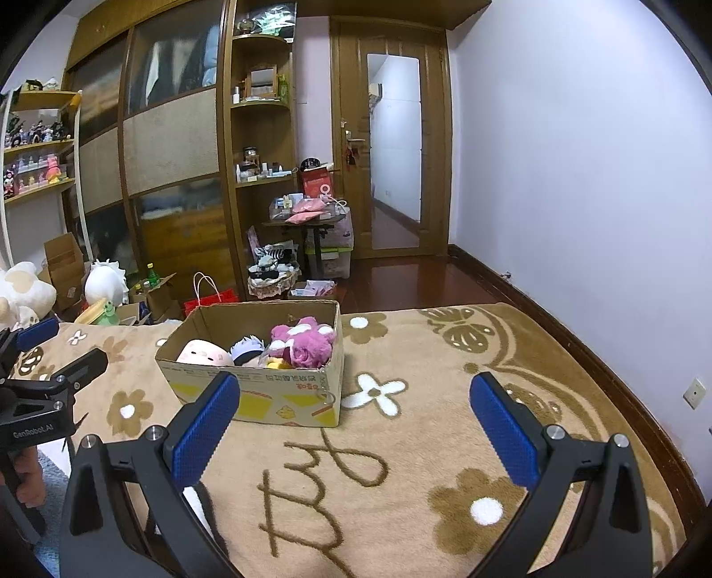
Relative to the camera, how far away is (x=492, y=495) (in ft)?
0.693

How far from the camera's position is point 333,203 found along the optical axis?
4.412ft

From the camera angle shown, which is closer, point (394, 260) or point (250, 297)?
point (250, 297)

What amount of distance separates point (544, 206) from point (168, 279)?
1907 millimetres

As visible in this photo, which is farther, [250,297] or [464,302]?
[464,302]

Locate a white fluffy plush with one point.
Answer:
[107,279]

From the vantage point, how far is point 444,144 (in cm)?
181.2

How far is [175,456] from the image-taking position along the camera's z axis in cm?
5.5

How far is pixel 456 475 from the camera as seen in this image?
0.244 m

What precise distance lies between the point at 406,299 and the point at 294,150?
1.108 metres

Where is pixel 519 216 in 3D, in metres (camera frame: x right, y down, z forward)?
(0.941, -0.452, 1.327)

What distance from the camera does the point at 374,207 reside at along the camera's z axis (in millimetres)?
2048

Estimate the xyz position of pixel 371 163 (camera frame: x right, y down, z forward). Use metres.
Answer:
(0.126, -0.986, 1.887)

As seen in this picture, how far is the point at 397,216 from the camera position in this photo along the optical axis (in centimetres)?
209.8

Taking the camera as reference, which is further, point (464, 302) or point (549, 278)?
point (464, 302)

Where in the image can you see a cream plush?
(25,293)

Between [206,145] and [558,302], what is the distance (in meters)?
1.940

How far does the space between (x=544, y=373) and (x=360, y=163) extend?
5.973ft

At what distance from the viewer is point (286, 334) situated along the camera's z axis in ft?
1.036
